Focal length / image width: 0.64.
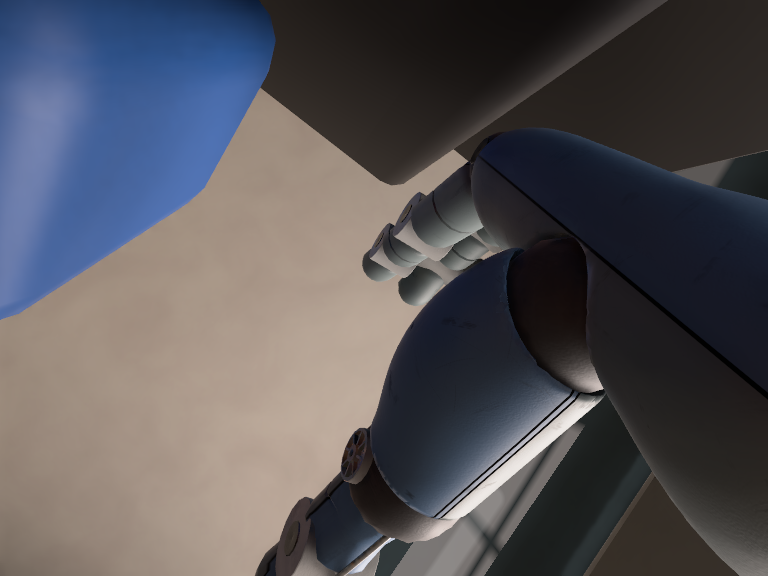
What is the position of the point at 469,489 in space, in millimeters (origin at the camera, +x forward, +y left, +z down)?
(132, -23, 53)

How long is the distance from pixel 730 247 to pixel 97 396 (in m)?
1.902

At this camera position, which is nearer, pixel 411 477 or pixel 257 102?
pixel 411 477

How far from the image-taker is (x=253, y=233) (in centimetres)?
171.1

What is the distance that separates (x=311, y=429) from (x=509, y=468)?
1.744 m

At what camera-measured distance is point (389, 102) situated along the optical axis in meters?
0.386

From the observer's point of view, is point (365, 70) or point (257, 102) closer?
point (365, 70)

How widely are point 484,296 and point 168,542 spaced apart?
1.982m

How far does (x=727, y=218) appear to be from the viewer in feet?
0.292

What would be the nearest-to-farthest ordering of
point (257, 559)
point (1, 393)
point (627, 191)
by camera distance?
point (627, 191), point (1, 393), point (257, 559)

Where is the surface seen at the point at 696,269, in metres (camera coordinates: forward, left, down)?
(0.084, -0.053, -0.003)

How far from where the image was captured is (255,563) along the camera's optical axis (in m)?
1.778

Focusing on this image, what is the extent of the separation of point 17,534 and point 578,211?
213.3 cm

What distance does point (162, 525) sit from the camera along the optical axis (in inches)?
67.48

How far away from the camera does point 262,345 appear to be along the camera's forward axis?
5.703ft

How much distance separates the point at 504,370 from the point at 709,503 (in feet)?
0.150

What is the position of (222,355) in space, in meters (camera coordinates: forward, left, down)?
(1.716, 0.557, 0.233)

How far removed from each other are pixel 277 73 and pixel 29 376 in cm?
160.6

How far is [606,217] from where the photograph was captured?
0.109 m

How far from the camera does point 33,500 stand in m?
1.638

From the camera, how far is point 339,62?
37.9 cm

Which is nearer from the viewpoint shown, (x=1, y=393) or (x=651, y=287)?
(x=651, y=287)

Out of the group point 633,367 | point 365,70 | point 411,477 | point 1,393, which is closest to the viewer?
point 633,367
